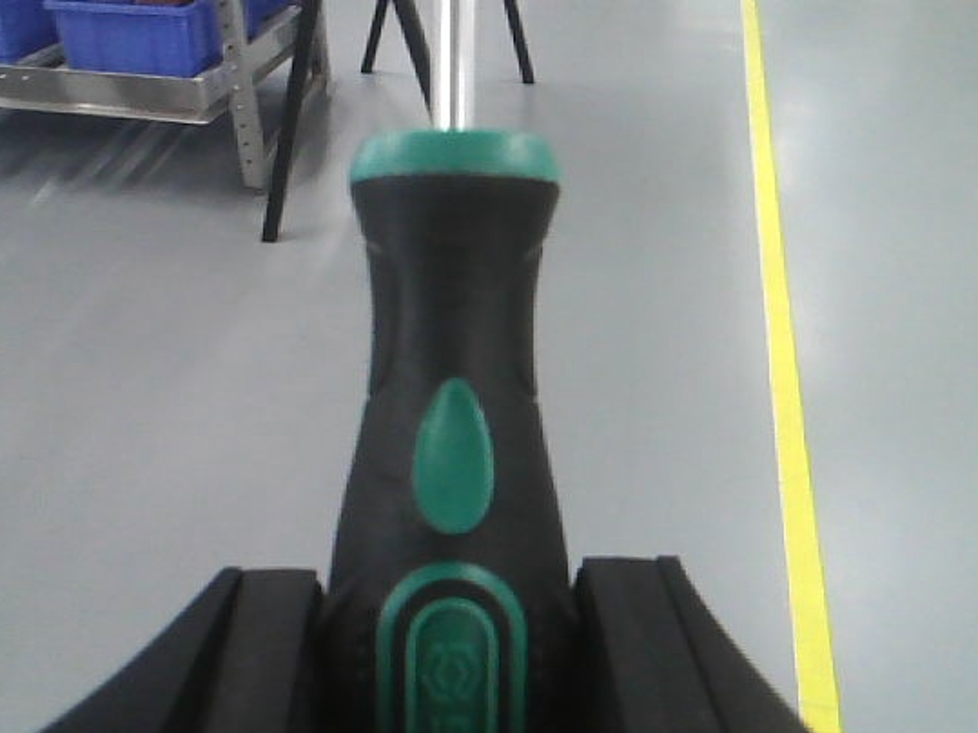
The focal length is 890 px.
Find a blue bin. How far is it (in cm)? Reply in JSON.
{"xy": [109, 37], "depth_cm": 201.4}
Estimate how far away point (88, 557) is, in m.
1.474
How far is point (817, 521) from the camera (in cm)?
152.6
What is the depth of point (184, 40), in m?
1.990
